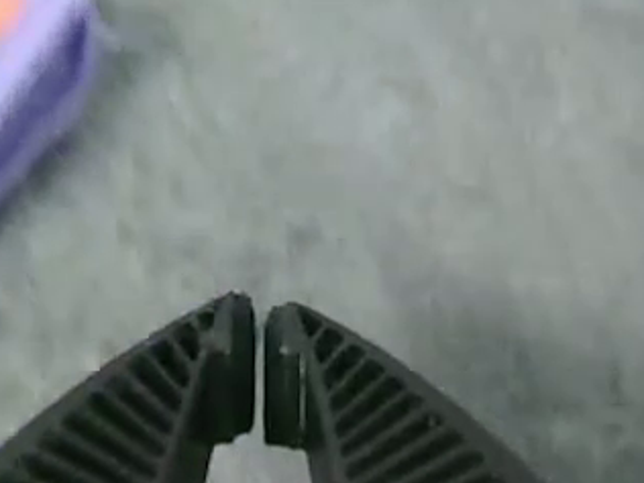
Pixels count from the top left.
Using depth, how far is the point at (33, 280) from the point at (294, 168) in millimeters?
61 millimetres
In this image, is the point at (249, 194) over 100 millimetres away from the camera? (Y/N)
Y
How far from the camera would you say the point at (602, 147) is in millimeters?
210 millimetres
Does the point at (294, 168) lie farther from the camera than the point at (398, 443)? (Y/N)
Y
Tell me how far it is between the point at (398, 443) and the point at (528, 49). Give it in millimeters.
142 millimetres
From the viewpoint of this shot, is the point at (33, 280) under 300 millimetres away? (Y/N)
Y
